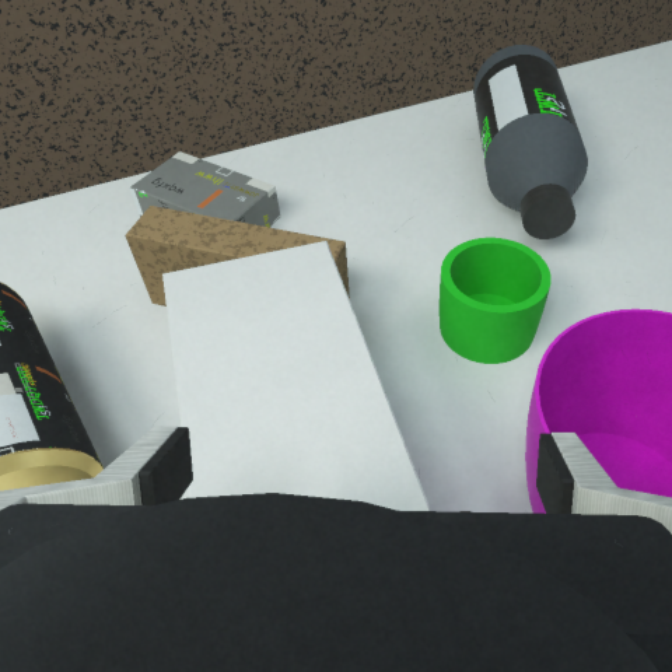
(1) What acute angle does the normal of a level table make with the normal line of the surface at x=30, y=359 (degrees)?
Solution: 56 deg
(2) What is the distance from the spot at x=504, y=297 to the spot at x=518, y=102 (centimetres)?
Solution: 12.8 centimetres
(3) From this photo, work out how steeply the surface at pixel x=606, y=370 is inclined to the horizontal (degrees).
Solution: 83 deg
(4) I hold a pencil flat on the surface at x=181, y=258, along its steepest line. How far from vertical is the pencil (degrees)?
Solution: 0 deg
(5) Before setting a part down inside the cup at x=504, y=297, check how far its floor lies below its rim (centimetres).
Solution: 3.6 centimetres
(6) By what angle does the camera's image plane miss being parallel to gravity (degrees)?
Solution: 48 deg
